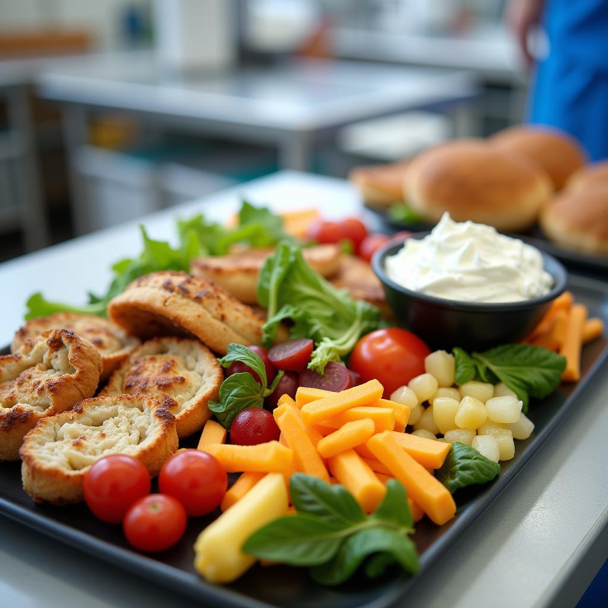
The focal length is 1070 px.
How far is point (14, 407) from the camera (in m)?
0.492
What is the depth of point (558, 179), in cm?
85.3
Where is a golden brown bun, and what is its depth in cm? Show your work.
Pixel: (92, 442)
Endpoints: (22, 471), (171, 414)
Size in pixels = sqrt((171 - 22)**2 + (471 - 414)**2) = 160 px
Real size ~ 7.2 cm
Depth = focal length * real size / size in pixels = 1070 * 7.2 / 160 = 48.1 cm
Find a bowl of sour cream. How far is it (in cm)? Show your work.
Pixel: (468, 284)
Endpoints: (377, 275), (561, 291)
Size in pixels = sqrt((561 - 377)**2 + (291 - 275)**2) = 185 px
Real size ~ 9.8 cm
Depth = focal length * real size / size in pixels = 1070 * 9.8 / 185 = 56.7 cm
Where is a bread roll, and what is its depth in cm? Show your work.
Pixel: (475, 185)
Endpoints: (406, 174), (547, 198)
Size in pixels = sqrt((547 - 406)**2 + (198 - 174)**2) = 143 px
Real size ~ 10.3 cm
Depth = focal length * real size / size in pixels = 1070 * 10.3 / 143 = 77.1 cm
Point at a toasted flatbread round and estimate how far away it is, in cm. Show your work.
Pixel: (185, 310)
Endpoints: (114, 298), (263, 324)
Size in pixels = sqrt((263 - 114)**2 + (324 - 298)**2) = 151 px
Real size ~ 7.8 cm
Depth = focal length * real size / size in pixels = 1070 * 7.8 / 151 = 55.3 cm
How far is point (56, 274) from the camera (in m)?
0.733
